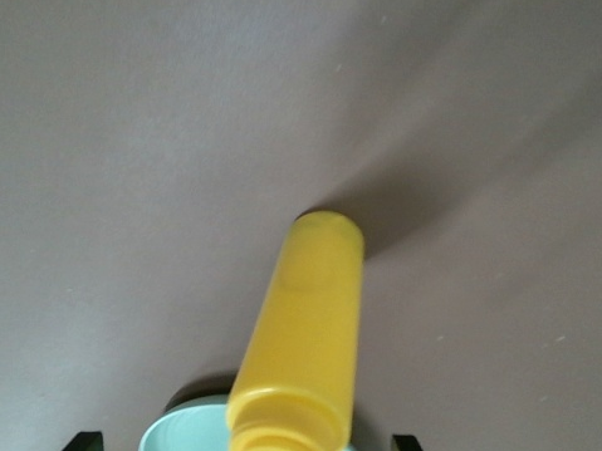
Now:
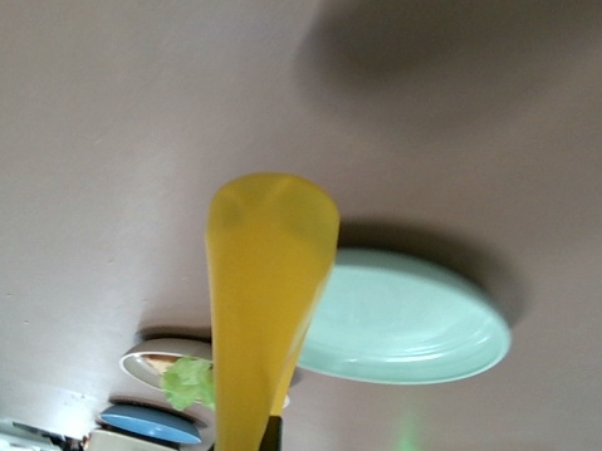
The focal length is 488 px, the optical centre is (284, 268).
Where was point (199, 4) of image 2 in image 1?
[168, 214]
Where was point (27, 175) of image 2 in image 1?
[0, 310]
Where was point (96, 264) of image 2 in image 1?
[28, 398]
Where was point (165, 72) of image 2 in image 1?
[136, 250]
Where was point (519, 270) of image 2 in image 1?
[377, 424]
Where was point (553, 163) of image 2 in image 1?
[385, 339]
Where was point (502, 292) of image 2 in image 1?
[367, 444]
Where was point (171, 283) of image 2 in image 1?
[93, 422]
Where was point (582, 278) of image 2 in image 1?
[421, 433]
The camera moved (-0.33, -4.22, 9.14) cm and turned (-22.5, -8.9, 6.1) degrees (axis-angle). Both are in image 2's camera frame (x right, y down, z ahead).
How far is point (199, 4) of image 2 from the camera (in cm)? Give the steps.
Match in image 1: (168, 214)
Lens distortion: small
Without the rotation = (168, 214) rotated by (22.5, 8.9, -6.1) degrees = (221, 15)
Disparity in x = 221 - 199 = 22 px
Pixels from centre = 221 - 284 = -63 px
Depth = (focal length · move right - pixels from centre · move ahead) / disparity = (488 · (-0.33) - (-63) · 9.14) / 22 = (-161.04 - (-575.82)) / 22 = 414.78 / 22 = 18.9 cm
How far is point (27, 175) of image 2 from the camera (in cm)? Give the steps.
Match in image 1: (0, 310)
Lens distortion: small
Without the rotation = (0, 310) rotated by (22.5, 8.9, -6.1) degrees = (83, 143)
Disparity in x = 83 - 27 = 56 px
Pixels from centre = 83 - 284 = -201 px
Depth = (focal length · move right - pixels from centre · move ahead) / disparity = (488 · (-0.33) - (-201) · 9.14) / 56 = (-161.04 - (-1837.14)) / 56 = 1676.1 / 56 = 29.9 cm
